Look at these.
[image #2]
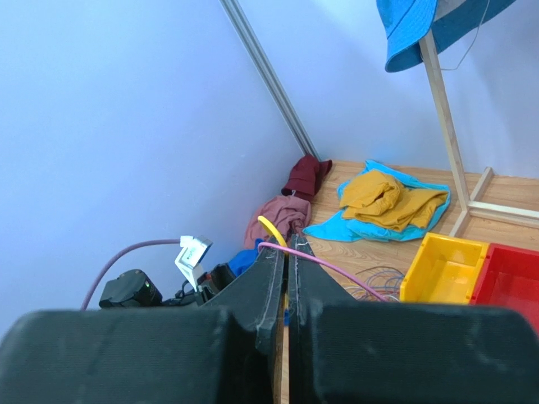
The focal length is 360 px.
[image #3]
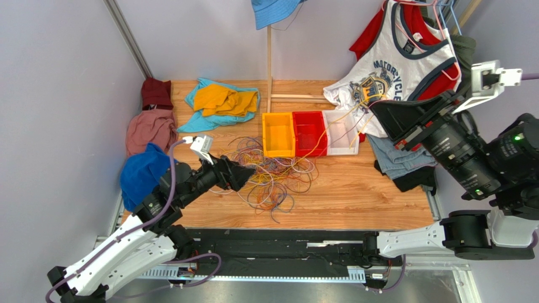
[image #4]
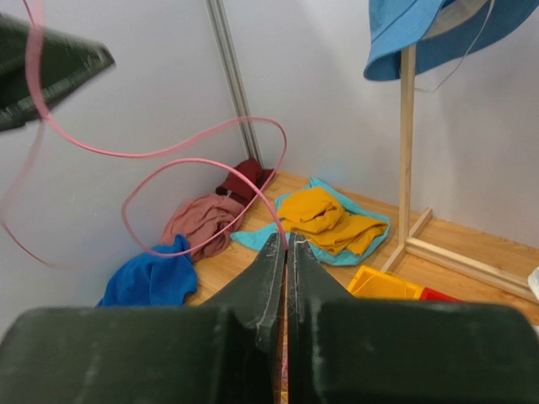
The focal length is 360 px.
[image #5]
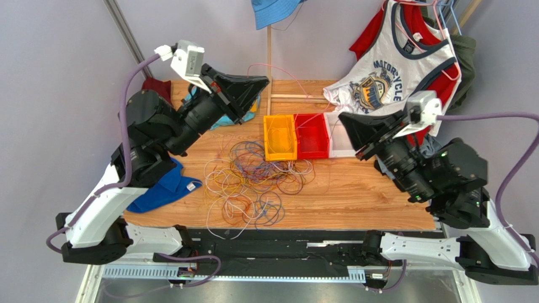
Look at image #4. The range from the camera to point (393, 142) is 815 mm.
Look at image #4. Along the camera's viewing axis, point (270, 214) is 997 mm out.
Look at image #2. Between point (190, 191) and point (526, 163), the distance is 814 mm.
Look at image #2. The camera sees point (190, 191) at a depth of 988 mm.
